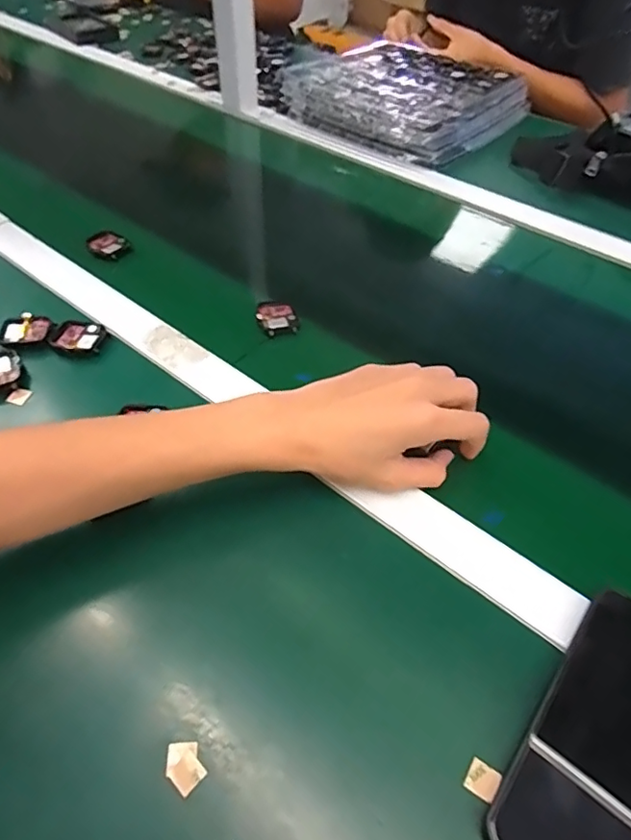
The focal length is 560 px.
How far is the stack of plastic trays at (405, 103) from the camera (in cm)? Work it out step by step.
Edges: (284, 67), (505, 133)
Physical span ≈ 35.2 cm
Apparent span = √((505 − 284)² + (133 − 67)²) = 231 px
Depth = focal length × physical span ÷ apparent span = 560 × 35.2 ÷ 231 = 85.3 cm
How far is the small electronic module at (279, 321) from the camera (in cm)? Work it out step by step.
Edges: (256, 319), (298, 319)
Physical span ≈ 4.1 cm
Apparent span = 298 − 256 = 42 px
Depth = focal length × physical span ÷ apparent span = 560 × 4.1 ÷ 42 = 54.7 cm
